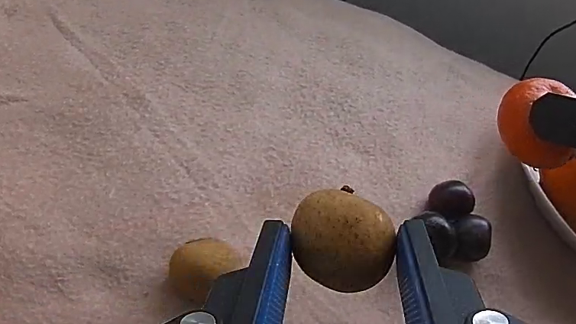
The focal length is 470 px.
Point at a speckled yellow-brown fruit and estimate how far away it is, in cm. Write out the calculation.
Pixel: (342, 234)
Edge pixels: (295, 211), (388, 270)
Span in pixels = sqrt((388 - 295)^2 + (270 - 211)^2) = 110 px
Actual span ≈ 2.9 cm
Depth = focal length * actual span / span in pixels = 470 * 2.9 / 110 = 12.4 cm
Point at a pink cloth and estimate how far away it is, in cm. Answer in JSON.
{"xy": [117, 92], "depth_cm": 21.4}
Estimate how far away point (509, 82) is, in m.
0.399
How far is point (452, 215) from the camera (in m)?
0.244
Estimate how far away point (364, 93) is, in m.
0.295
